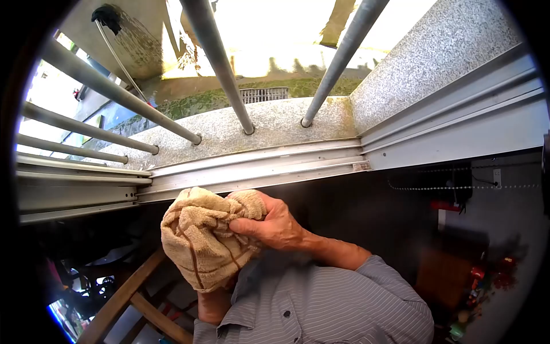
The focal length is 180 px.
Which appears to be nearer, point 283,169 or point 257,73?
point 283,169

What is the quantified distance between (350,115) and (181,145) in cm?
45.3

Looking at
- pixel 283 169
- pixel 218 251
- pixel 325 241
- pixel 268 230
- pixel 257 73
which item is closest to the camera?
pixel 218 251

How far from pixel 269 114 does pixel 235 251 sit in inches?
12.47

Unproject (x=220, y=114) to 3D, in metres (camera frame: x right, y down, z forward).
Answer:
(-0.167, -0.151, 0.410)

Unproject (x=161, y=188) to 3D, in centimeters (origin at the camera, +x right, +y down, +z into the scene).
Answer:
(-29.2, 3.4, 33.7)

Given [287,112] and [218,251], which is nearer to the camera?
[218,251]

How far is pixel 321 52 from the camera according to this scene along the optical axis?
154.3 centimetres

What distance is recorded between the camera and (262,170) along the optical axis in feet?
1.207

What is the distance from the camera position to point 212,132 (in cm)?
40.7

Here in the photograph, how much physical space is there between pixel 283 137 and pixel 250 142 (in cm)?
8.0

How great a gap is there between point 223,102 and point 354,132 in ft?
4.482

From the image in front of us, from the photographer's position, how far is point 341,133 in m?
0.431

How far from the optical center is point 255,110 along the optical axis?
0.417m

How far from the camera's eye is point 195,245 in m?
0.181

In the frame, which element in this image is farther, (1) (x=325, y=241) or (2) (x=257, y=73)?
(2) (x=257, y=73)

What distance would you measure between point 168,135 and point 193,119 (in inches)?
3.40

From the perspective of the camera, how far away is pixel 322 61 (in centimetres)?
158.9

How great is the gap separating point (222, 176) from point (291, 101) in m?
0.251

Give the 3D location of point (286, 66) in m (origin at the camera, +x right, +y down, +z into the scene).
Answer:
(0.004, -1.107, 1.587)

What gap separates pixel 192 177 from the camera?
35.6 cm

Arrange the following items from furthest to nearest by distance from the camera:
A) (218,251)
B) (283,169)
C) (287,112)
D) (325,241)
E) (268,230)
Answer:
(287,112), (283,169), (325,241), (268,230), (218,251)

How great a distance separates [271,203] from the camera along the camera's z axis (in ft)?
0.887
